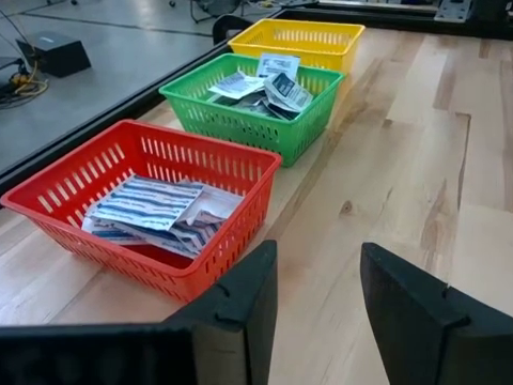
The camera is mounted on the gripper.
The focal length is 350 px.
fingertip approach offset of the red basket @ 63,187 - 14 centimeters
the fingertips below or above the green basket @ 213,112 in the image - below
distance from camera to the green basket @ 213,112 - 32 centimeters
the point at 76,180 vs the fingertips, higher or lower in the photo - higher
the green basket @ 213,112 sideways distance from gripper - 8 centimeters left
